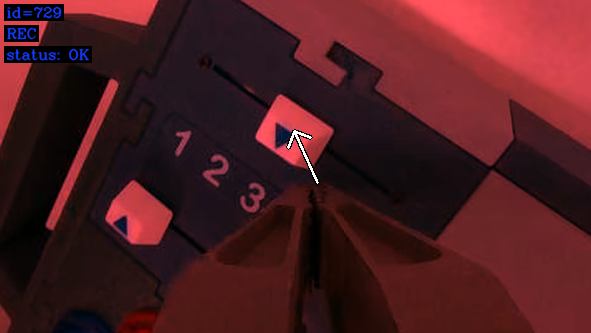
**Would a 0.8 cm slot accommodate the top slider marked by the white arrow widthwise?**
No.

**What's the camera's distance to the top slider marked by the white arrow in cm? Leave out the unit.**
14.1

